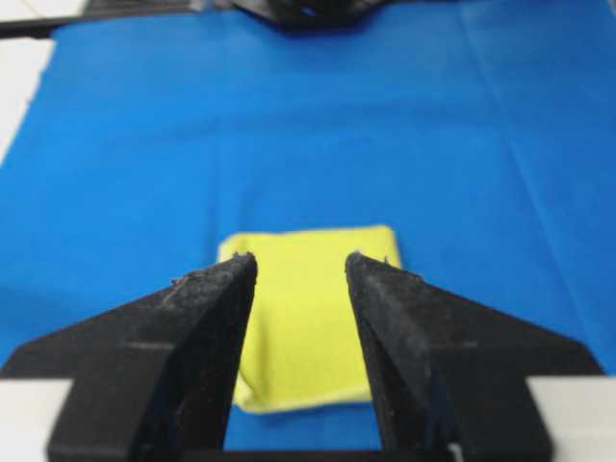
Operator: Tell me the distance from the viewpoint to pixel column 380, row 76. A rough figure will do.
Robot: 27 inches or so.
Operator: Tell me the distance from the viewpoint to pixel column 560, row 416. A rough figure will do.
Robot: 3 inches or so.
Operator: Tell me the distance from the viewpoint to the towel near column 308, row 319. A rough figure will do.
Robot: 18 inches or so.
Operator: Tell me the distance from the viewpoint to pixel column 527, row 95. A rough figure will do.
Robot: 26 inches or so.
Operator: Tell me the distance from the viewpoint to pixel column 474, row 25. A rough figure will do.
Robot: 30 inches or so.
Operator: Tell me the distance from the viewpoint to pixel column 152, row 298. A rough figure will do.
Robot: 4 inches or so.
